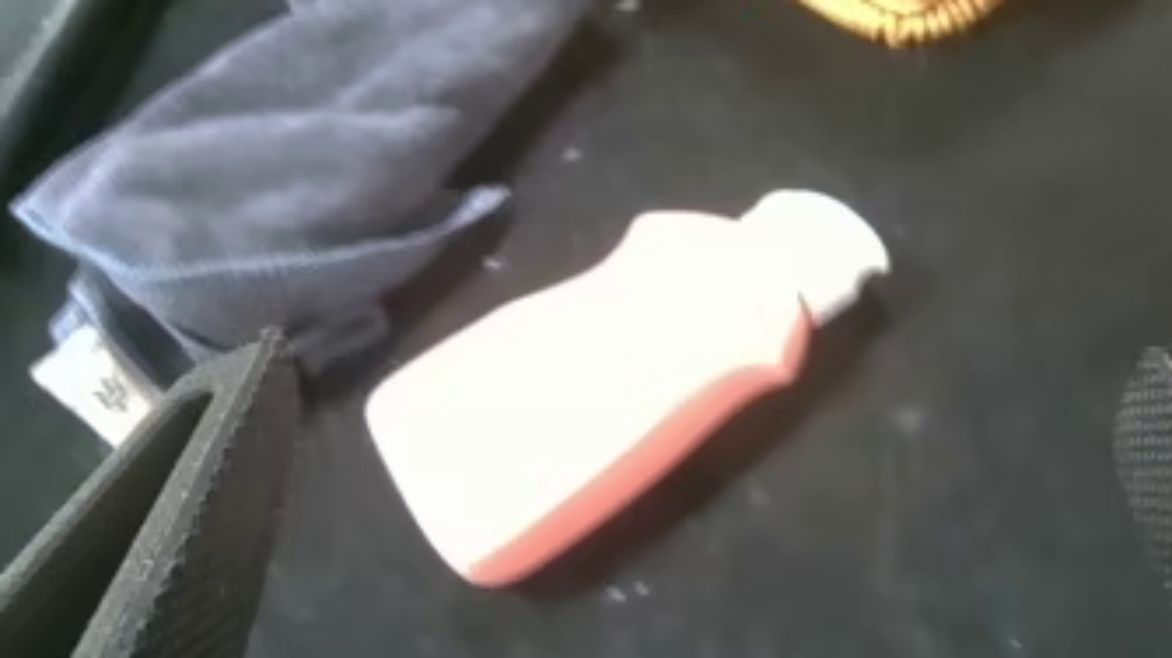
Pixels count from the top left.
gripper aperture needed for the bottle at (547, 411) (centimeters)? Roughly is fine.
5 cm

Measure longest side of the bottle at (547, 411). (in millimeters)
115 mm

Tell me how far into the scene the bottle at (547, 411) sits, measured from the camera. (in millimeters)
239 mm

